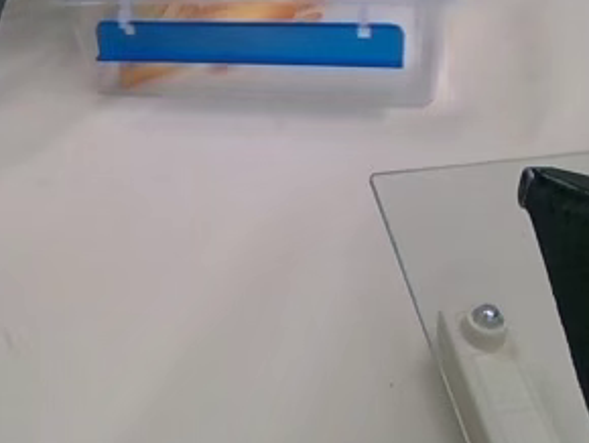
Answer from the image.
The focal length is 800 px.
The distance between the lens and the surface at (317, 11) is 36.6 centimeters.
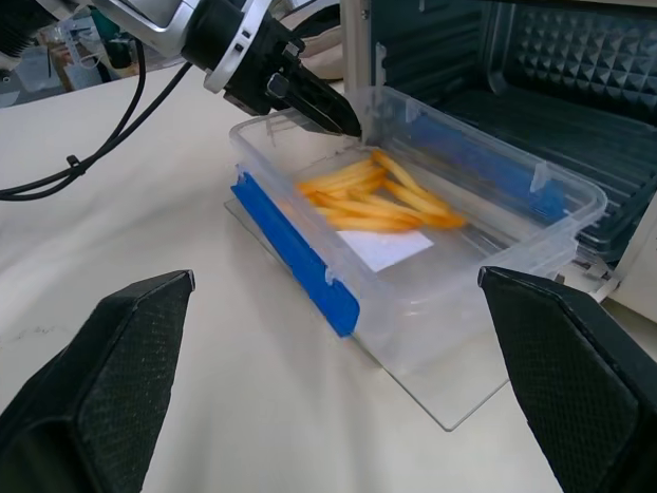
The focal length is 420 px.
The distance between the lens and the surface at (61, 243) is 37.3 centimeters.
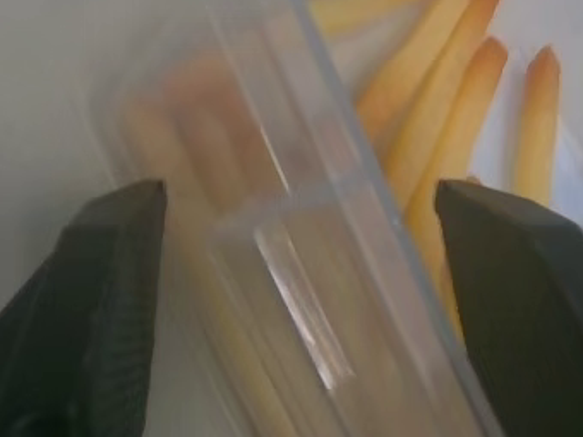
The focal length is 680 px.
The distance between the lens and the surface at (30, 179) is 10.2 centimeters.
